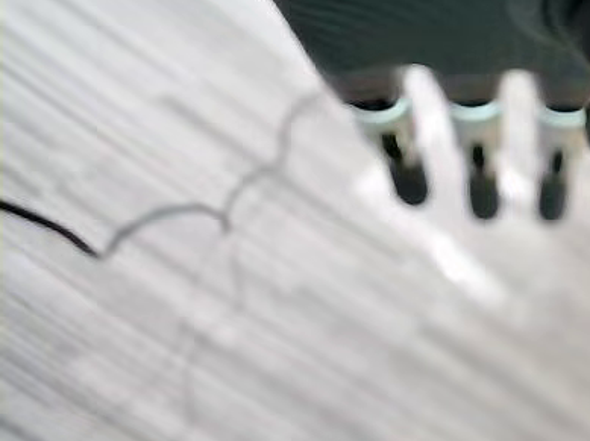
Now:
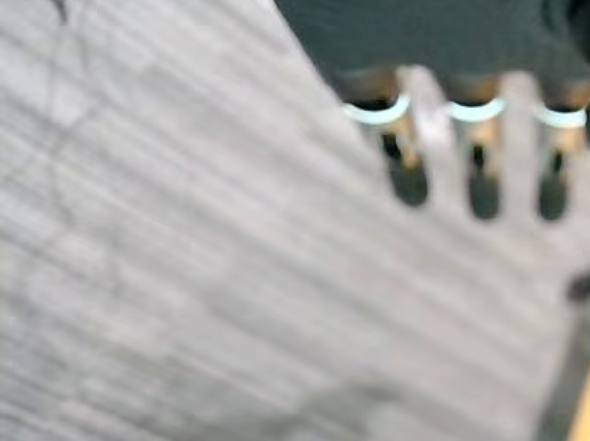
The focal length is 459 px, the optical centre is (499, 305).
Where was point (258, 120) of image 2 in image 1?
[364, 310]
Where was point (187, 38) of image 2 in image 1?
[309, 244]
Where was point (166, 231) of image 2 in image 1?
[280, 425]
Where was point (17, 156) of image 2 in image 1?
[159, 363]
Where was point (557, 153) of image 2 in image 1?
on the gripper
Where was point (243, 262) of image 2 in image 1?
out of view
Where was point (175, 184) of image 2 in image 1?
[291, 377]
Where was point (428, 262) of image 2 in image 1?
[515, 437]
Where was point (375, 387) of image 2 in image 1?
out of view
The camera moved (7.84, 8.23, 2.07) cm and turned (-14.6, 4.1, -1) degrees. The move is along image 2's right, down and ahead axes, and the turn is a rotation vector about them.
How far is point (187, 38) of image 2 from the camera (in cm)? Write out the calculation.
Match in image 1: (309, 244)
Lens distortion: small
Corrected for the turn = (309, 244) rotated by (14.6, -4.1, 1) degrees = (256, 109)
Disparity in y = 109 - 38 = 71 px
Pixels from centre = 109 - 305 = -196 px
Depth = (focal length · move down - pixels from centre · move ahead) / disparity = (459 · 8.23 - (-196) · 2.07) / 71 = (3777.57 - (-405.72)) / 71 = 4183.29 / 71 = 58.9 cm
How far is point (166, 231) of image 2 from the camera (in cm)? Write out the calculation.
Match in image 1: (280, 425)
Lens distortion: small
Corrected for the turn = (280, 425) rotated by (14.6, -4.1, 1) degrees = (245, 303)
Disparity in x = 245 - 166 = 79 px
Pixels from centre = 245 - 499 = -254 px
Depth = (focal length · move right - pixels from centre · move ahead) / disparity = (459 · 7.84 - (-254) · 2.07) / 79 = (3598.56 - (-525.78)) / 79 = 4124.34 / 79 = 52.2 cm
